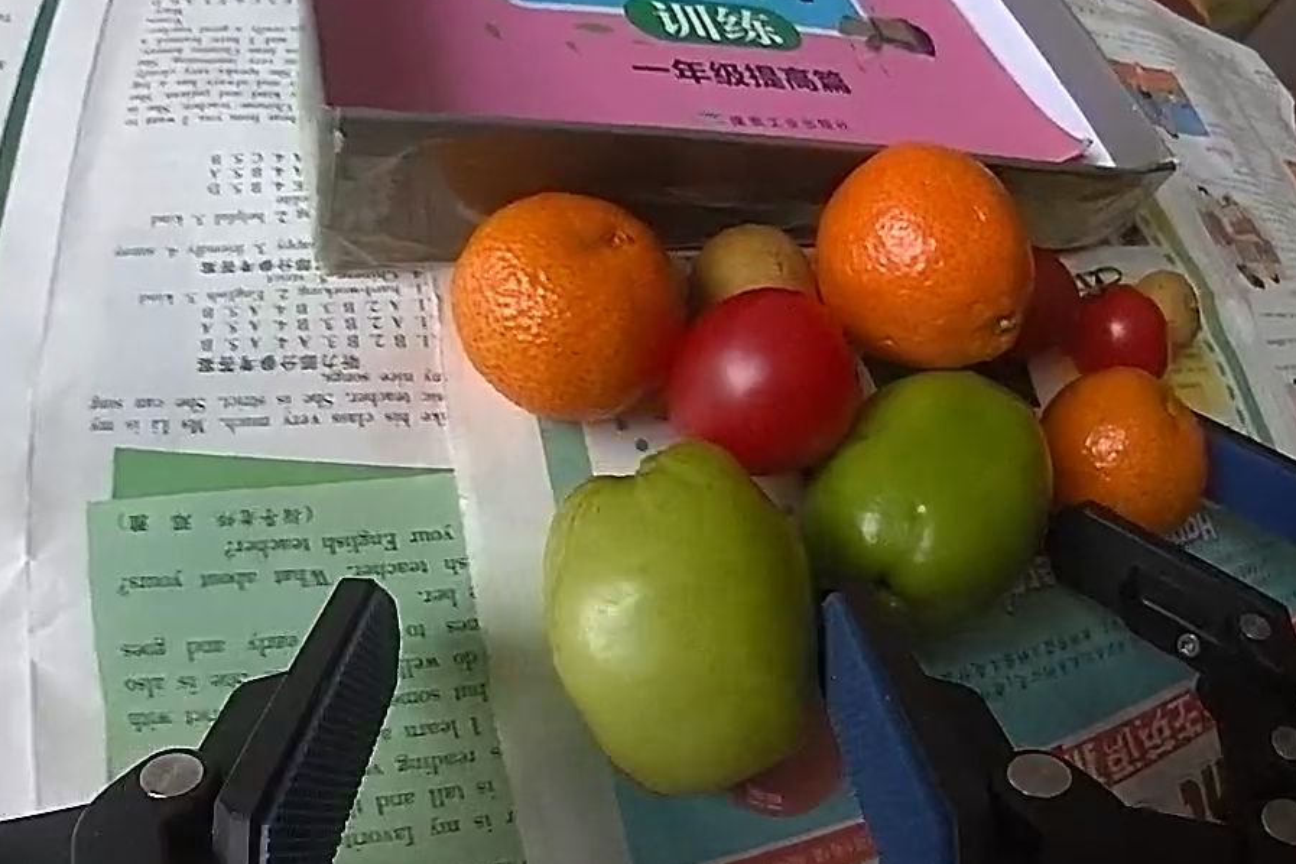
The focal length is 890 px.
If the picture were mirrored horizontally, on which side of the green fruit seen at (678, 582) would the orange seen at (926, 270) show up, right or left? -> left
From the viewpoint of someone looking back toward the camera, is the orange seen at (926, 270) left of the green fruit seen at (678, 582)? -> yes
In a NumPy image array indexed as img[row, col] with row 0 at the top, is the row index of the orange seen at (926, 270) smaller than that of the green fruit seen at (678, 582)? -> yes
